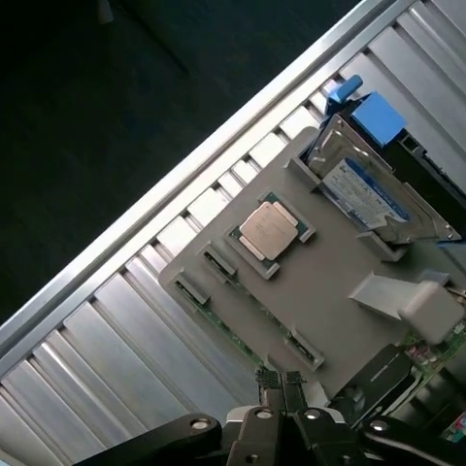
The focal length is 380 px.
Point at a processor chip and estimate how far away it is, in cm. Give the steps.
Pixel: (269, 228)
Edge pixels: (253, 212), (288, 246)
Size in the image = sqrt((288 - 253)**2 + (246 - 212)**2) = 49 px
True size ~ 4.4 cm
Distance from the camera = focal length * true size / size in the image = 380 * 4.4 / 49 = 34.1 cm
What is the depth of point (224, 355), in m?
0.360
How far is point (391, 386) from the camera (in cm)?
28.5
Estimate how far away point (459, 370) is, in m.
0.366
